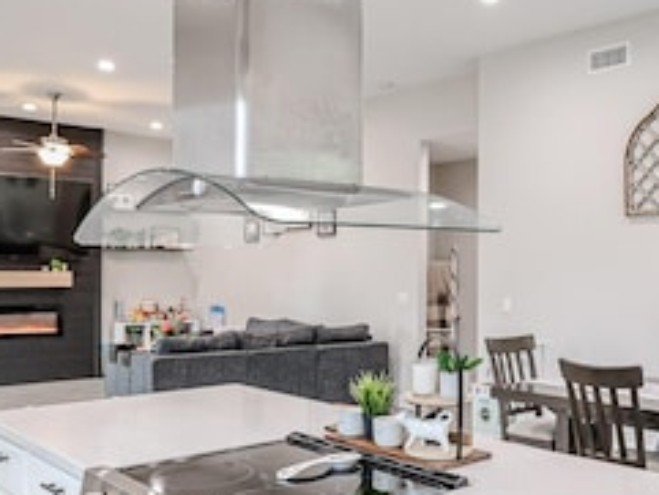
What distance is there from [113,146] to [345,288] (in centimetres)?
423

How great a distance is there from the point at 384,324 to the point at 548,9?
369 centimetres

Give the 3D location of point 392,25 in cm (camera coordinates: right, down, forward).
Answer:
(53, -169, 590)

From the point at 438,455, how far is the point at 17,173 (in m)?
9.05

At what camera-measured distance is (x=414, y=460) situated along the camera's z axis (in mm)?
1914

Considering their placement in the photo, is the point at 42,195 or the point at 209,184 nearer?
the point at 209,184

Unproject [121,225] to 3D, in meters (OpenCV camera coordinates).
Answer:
(-0.57, -0.06, 2.31)

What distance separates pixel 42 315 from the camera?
32.9 feet

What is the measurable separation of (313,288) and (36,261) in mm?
3444

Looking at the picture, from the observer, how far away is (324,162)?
178 centimetres

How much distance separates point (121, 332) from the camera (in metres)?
10.3

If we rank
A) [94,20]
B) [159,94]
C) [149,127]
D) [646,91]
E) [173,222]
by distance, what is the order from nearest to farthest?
[173,222]
[646,91]
[94,20]
[159,94]
[149,127]

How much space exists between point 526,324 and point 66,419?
4.18 m

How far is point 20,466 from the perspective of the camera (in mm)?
2529

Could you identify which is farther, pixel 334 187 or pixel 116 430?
pixel 116 430

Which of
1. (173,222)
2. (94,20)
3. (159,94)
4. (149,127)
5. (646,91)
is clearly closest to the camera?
(173,222)

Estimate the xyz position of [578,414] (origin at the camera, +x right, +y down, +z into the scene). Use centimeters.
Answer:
(119, 80, 340)

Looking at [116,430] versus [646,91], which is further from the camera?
[646,91]

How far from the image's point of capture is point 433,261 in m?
8.52

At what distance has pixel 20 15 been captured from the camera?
20.3 feet

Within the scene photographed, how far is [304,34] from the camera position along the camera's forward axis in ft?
5.91

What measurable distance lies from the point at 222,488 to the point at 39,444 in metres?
0.81

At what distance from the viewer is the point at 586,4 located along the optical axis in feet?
16.8
